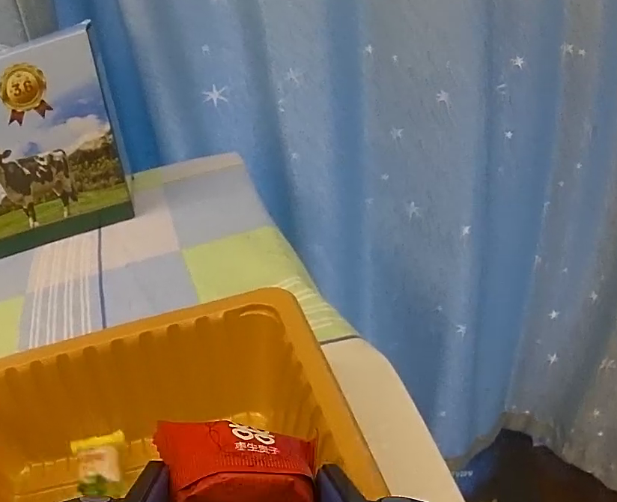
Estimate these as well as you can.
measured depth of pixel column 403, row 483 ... 27.0cm.
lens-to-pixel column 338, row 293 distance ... 84.7cm.
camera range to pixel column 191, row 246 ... 49.6cm.
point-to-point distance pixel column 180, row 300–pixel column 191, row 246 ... 8.5cm.
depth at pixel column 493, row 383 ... 103.0cm.
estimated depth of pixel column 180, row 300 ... 42.3cm.
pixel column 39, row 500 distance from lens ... 26.9cm.
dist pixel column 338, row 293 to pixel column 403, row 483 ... 58.0cm.
